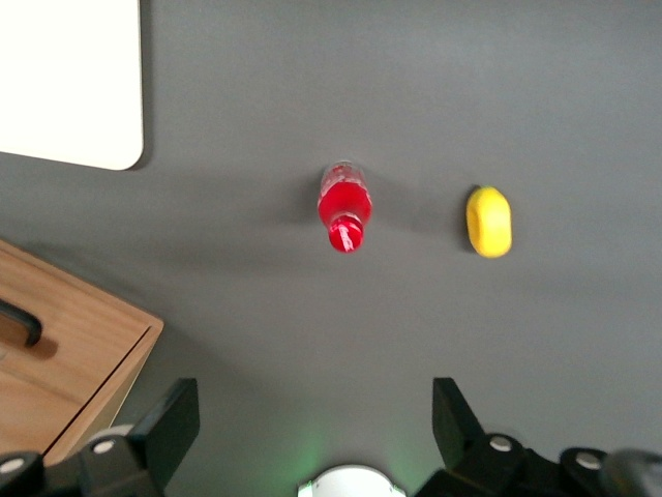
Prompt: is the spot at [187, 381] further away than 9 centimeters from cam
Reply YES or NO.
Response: YES

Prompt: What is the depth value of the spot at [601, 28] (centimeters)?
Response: about 41.0 centimeters

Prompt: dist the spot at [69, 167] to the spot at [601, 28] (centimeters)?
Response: about 61.1 centimeters

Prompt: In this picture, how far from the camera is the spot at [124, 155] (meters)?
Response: about 0.461 meters

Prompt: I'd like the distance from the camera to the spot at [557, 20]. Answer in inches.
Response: about 16.0 inches

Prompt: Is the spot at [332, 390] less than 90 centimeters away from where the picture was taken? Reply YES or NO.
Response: YES

